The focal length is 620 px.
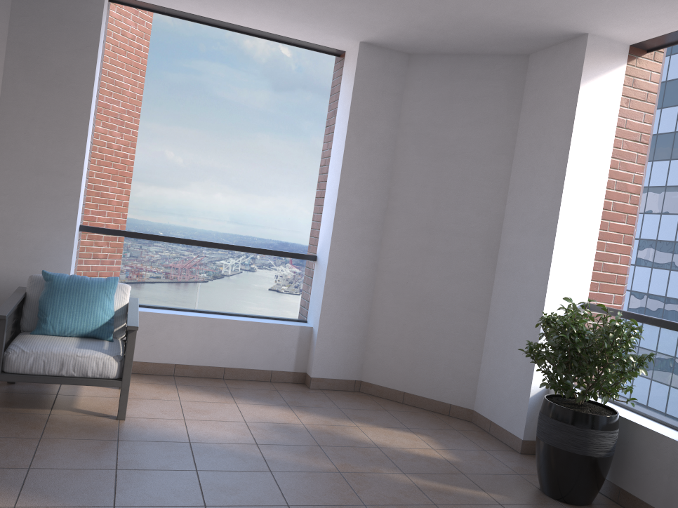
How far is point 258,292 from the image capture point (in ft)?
17.6

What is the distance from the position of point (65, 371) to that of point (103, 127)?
416 centimetres

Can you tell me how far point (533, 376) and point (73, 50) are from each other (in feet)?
13.0

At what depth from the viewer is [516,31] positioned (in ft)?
14.3

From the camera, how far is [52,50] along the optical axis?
4392 millimetres

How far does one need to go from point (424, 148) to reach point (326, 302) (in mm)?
1513

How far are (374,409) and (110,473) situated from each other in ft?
7.56

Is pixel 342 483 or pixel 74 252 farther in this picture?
pixel 74 252

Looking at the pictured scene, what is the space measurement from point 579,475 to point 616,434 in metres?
0.32

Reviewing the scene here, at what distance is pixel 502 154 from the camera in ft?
16.0

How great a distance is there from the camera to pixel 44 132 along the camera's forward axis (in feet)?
14.5

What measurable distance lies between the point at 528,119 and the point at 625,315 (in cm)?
163

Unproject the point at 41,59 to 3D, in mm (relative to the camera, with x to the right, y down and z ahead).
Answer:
(-2095, -1364, 4375)

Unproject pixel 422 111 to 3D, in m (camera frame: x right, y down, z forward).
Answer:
(0.70, -1.18, 5.18)

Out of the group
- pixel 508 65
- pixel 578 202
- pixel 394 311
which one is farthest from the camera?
pixel 394 311

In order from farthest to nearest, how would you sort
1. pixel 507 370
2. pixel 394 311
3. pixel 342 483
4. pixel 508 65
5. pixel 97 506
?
1. pixel 394 311
2. pixel 508 65
3. pixel 507 370
4. pixel 342 483
5. pixel 97 506

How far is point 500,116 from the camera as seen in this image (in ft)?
16.1

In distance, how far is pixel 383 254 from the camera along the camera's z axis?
208 inches

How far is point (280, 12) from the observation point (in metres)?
4.66

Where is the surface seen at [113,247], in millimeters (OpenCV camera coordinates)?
(-1800, -53, 4956)

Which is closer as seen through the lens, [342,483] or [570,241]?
[342,483]

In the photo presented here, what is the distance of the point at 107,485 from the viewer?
115 inches

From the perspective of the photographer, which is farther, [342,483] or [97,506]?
[342,483]
